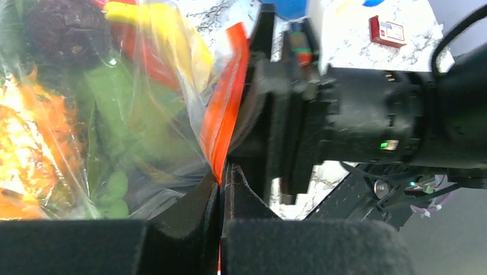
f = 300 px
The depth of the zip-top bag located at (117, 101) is 22.0 cm.
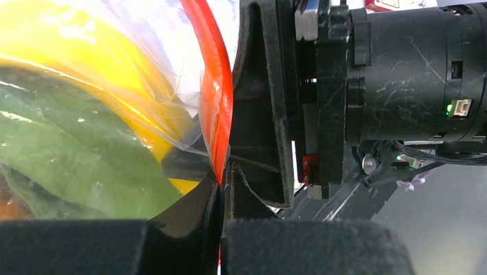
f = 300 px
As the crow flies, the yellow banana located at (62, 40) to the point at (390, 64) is 23.6 cm.
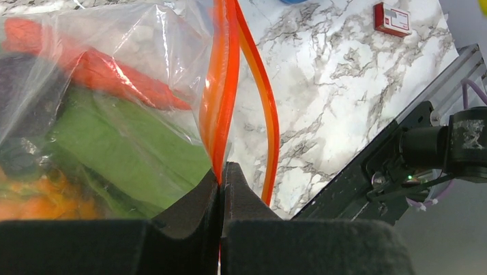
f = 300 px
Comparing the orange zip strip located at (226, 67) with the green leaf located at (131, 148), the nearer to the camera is the orange zip strip.
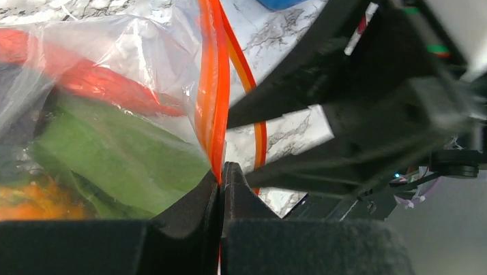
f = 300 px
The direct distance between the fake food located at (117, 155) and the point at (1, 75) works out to 10.6 cm.
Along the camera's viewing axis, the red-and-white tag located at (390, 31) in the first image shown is 47.0 cm out.
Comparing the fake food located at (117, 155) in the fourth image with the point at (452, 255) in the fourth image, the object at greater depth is the point at (452, 255) in the fourth image.
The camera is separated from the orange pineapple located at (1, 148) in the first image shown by 20.4 cm.
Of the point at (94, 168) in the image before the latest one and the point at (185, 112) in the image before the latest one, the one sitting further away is the point at (185, 112) in the image before the latest one.
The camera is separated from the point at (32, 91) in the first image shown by 21.5 cm.
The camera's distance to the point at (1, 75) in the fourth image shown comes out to 21.6 cm.
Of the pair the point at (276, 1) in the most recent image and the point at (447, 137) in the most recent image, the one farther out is the point at (276, 1) in the most recent image.
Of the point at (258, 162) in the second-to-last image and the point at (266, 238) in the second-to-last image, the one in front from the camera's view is the point at (266, 238) in the second-to-last image.
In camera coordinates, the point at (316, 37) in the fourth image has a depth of 16.1 cm.
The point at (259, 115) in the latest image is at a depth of 20.4 cm.
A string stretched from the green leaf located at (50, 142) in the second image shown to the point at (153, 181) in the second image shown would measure 8.7 cm.
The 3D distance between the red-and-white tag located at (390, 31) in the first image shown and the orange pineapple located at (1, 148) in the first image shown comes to 51.8 cm.
